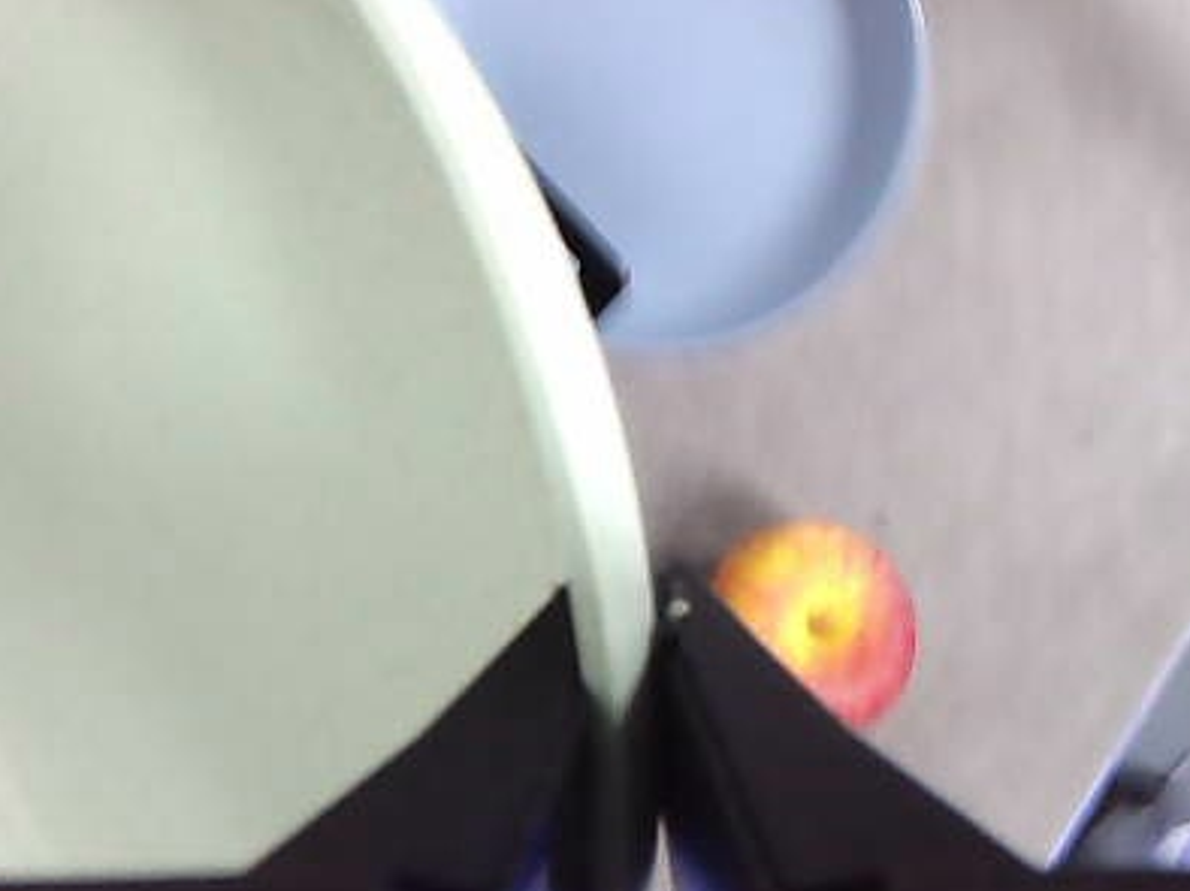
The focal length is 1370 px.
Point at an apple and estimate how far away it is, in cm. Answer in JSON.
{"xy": [823, 596], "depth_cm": 45.9}
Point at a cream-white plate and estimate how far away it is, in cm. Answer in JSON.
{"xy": [158, 415], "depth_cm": 18.8}
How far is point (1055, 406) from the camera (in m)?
0.596
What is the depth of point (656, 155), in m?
0.478
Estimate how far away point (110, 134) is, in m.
0.185
